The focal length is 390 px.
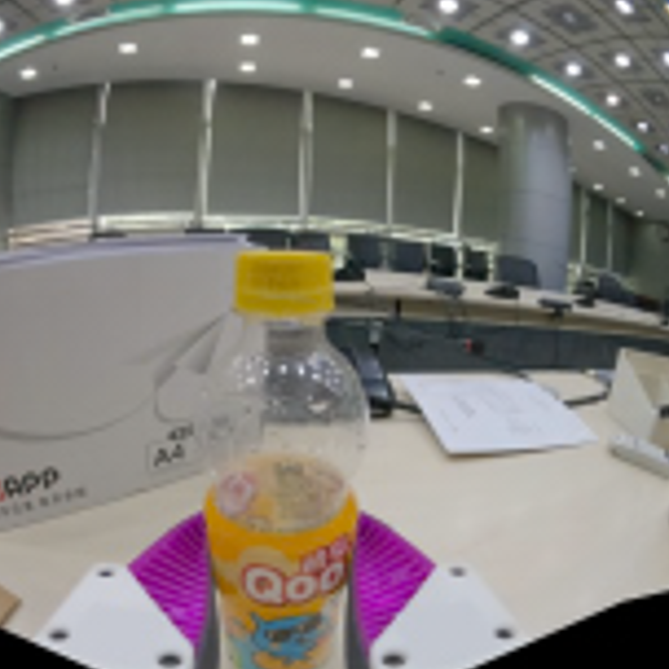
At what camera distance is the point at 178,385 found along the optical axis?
1.007 feet

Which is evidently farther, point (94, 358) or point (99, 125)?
point (99, 125)

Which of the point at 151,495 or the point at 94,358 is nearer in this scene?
the point at 94,358

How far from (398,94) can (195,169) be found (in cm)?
288.9

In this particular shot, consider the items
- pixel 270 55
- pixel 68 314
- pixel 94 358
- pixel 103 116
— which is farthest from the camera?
pixel 103 116

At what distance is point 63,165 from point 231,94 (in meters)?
2.36

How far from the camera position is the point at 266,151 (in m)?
4.70

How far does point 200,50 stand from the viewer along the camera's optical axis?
3065 mm

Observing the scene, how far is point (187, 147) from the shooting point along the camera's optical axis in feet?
13.94

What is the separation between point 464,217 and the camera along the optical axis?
20.473 ft

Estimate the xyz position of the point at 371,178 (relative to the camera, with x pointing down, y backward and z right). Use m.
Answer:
(-2.334, -5.421, 0.610)

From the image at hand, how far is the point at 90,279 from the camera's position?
0.23 metres

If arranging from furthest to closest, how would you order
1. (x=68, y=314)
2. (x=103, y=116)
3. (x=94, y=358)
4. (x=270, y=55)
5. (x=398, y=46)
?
(x=103, y=116)
(x=270, y=55)
(x=398, y=46)
(x=94, y=358)
(x=68, y=314)

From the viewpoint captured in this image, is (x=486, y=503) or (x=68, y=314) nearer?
(x=68, y=314)

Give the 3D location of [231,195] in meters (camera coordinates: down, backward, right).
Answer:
(-1.837, -4.683, -1.297)

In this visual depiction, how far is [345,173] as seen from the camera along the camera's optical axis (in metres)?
5.25

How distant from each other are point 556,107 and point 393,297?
4.13m

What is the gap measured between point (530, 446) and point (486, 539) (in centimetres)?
19.7

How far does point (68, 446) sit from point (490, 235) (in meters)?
7.32

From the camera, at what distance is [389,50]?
3111 millimetres

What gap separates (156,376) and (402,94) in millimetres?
5435

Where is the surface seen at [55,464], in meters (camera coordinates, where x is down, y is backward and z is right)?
(0.102, -0.235, -0.221)

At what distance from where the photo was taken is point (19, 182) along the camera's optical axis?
3.34 meters
